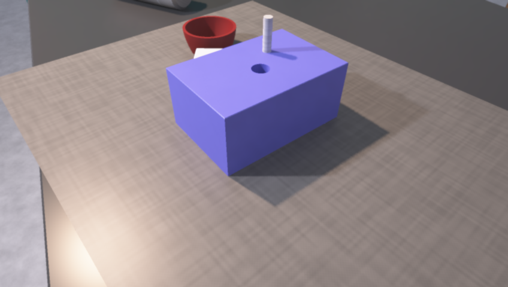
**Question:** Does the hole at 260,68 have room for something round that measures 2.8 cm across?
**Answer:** No

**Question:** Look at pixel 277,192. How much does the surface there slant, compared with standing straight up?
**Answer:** About 90 deg

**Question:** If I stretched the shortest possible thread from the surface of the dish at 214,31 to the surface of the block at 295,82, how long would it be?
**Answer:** About 7.1 cm

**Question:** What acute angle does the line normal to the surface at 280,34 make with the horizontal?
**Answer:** About 90 deg

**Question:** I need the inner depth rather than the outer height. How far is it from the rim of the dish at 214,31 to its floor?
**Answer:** About 2.3 cm

